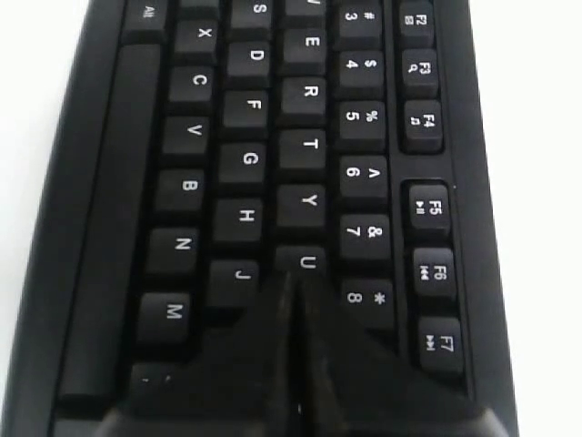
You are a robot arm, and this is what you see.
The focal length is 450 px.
Question: From the gripper's perspective, how far above or below its aim is the keyboard at pixel (243, 140)?
Options: 4.1 cm up | 4.1 cm down
Answer: 4.1 cm up

Question: Does the TCP fall short of the keyboard at pixel (243, 140) after 10 cm along its heading?
Options: No | Yes
Answer: No

Question: For the next grasp on the keyboard at pixel (243, 140), shift left or shift right?
Options: right | left
Answer: left

